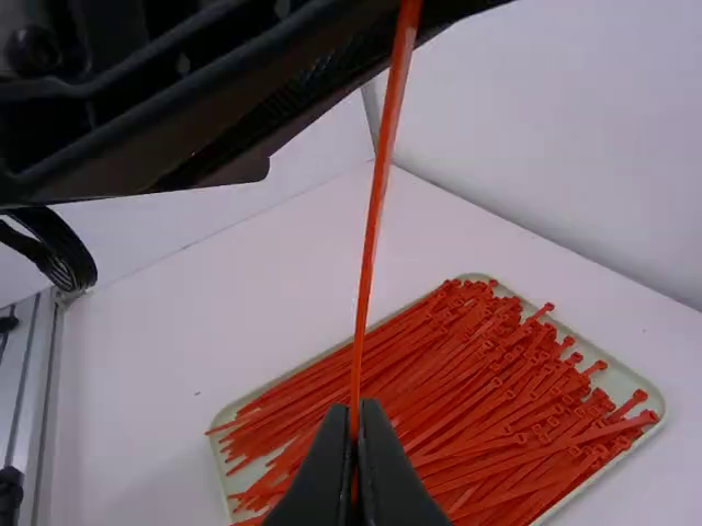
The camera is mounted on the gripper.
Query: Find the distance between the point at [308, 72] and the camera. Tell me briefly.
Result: The point at [308, 72] sits 6.9 cm from the camera.
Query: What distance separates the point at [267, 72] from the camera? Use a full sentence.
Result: From where the picture was taken, the point at [267, 72] is about 5.5 cm away.
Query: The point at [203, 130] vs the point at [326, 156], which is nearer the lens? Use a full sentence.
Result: Weighing the point at [203, 130] against the point at [326, 156] for camera distance, the nearer is the point at [203, 130].
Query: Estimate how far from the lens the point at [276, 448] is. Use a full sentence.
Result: The point at [276, 448] has a depth from the camera of 42.3 cm.
